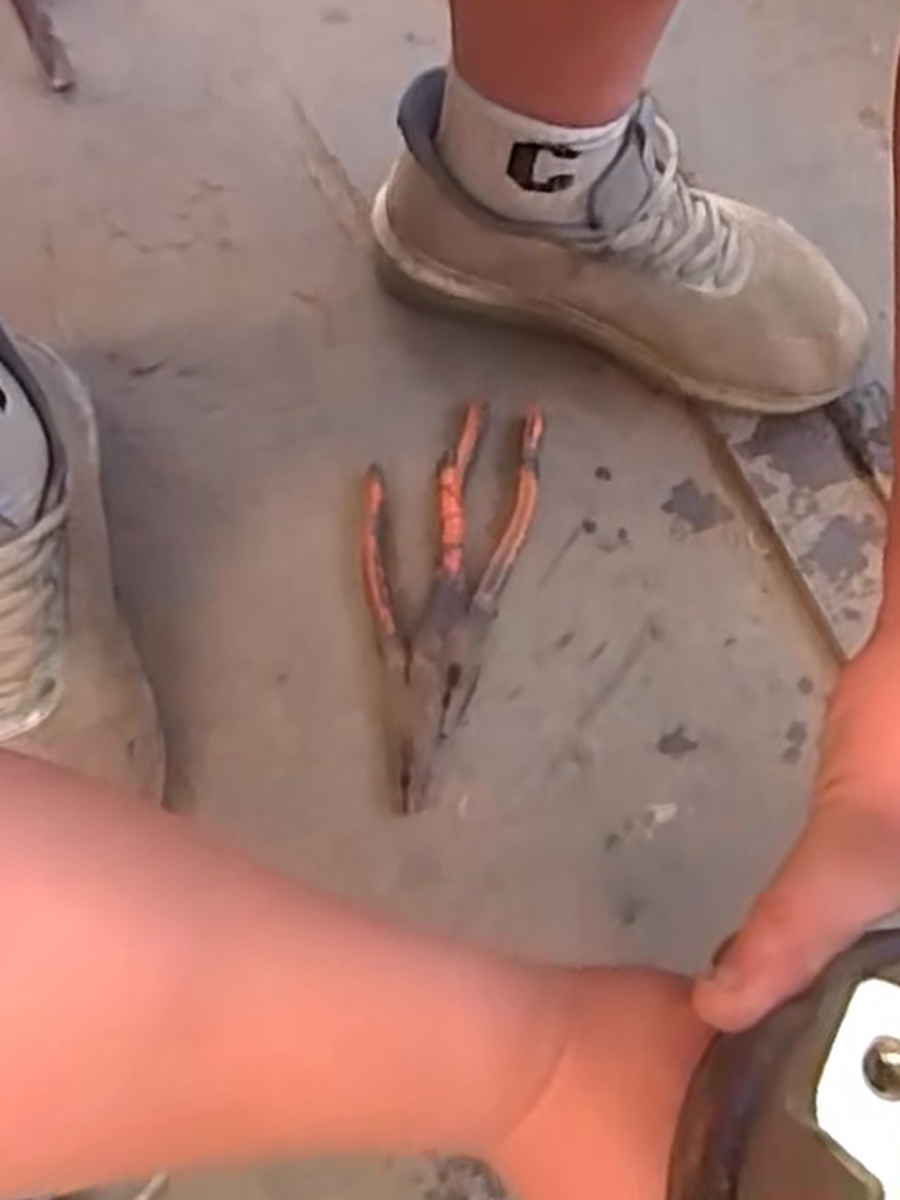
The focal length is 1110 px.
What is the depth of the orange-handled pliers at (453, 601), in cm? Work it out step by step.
Opposite edges: (461, 416), (420, 810)
Physical span across the line of sight ≈ 21.4 cm
Span in pixels = √((461 - 420)² + (810 - 416)²) = 396 px
Distance = focal length × physical span / span in pixels = 1110 × 21.4 / 396 = 60.0 cm
